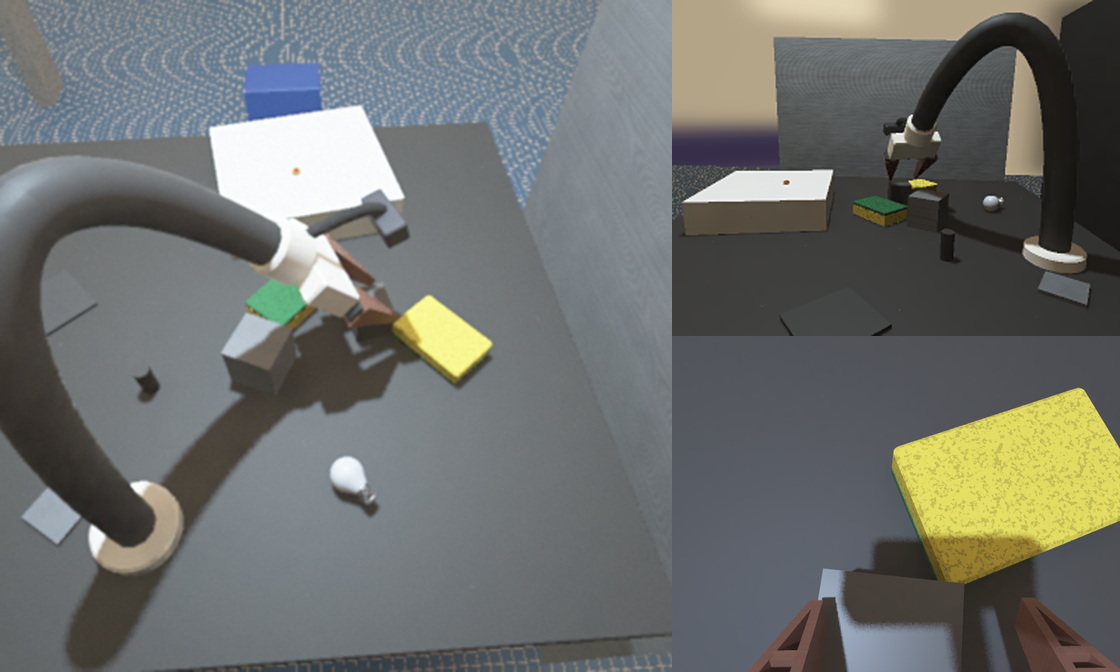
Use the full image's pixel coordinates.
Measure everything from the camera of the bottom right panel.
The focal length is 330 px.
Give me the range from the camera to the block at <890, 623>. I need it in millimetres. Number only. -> 110
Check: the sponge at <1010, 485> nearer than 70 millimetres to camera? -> No
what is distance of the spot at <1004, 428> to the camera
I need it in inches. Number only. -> 6.3
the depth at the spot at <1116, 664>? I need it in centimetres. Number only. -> 15.8
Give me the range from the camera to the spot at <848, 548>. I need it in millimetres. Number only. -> 166
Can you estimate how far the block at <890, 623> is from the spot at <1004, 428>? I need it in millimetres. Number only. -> 107
